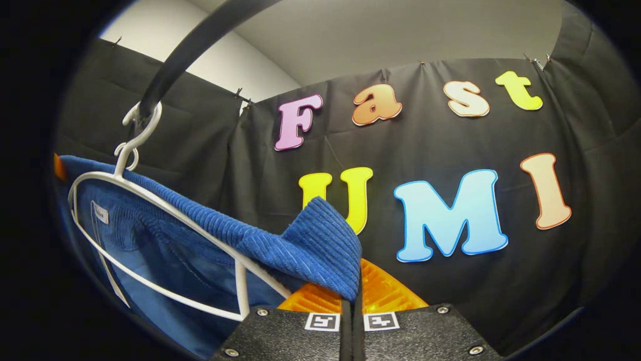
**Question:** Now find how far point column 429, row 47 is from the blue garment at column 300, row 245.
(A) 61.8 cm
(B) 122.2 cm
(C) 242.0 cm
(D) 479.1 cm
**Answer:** (C) 242.0 cm

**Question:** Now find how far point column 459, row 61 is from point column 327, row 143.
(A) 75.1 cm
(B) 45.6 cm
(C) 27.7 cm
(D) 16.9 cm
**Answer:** (A) 75.1 cm

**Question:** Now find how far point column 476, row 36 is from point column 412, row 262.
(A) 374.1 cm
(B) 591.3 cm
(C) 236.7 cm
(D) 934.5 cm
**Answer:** (C) 236.7 cm

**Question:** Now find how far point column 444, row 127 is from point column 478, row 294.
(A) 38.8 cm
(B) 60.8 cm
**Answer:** (B) 60.8 cm

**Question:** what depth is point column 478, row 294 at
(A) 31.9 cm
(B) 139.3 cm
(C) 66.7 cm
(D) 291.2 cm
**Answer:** (A) 31.9 cm

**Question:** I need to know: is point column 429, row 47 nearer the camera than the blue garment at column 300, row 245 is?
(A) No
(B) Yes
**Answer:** (A) No

